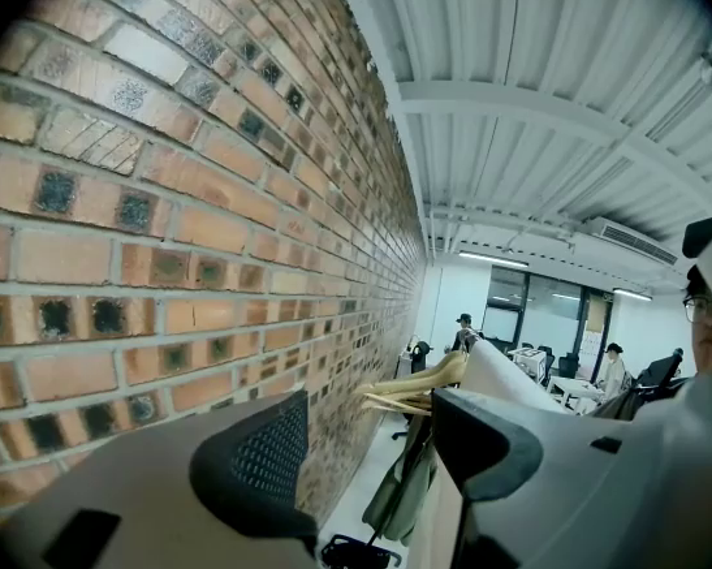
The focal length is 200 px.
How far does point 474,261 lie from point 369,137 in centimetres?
379.3

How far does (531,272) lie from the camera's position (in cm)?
336.3

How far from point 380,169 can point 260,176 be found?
625mm

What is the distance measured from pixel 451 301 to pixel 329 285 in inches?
144.43

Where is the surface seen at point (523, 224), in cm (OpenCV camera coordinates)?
(201.2, -76.5, 188.5)

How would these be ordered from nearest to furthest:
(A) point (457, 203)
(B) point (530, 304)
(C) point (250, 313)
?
(C) point (250, 313), (A) point (457, 203), (B) point (530, 304)

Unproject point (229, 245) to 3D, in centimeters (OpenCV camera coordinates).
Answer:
(-19.5, -6.2, 27.8)

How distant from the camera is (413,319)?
3.056m

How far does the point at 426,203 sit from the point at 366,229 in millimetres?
2100

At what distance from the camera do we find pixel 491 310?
356.3cm

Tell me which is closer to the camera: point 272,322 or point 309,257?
point 272,322

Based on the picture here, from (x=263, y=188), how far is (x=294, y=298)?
0.239 m

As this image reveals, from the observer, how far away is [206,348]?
0.256 meters

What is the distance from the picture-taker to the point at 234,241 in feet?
0.938

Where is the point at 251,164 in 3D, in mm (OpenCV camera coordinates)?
(-170, -196, 279)

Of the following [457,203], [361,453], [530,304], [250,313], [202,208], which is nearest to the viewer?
[202,208]

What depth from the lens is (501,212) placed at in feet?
7.002

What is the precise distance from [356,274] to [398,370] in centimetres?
189.1

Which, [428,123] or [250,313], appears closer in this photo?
[250,313]

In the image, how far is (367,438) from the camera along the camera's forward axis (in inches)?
58.89

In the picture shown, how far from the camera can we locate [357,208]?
2.141ft

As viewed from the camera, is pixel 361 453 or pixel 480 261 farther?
pixel 480 261

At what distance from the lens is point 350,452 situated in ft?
3.556
